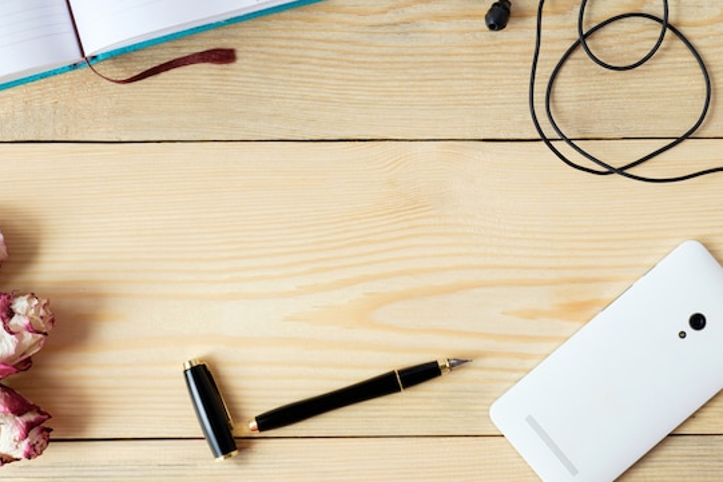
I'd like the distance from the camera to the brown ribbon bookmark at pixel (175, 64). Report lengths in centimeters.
73 centimeters

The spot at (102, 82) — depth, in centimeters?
73 centimeters

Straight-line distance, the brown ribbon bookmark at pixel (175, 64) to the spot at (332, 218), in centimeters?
12 centimeters

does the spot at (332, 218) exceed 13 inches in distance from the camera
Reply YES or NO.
YES

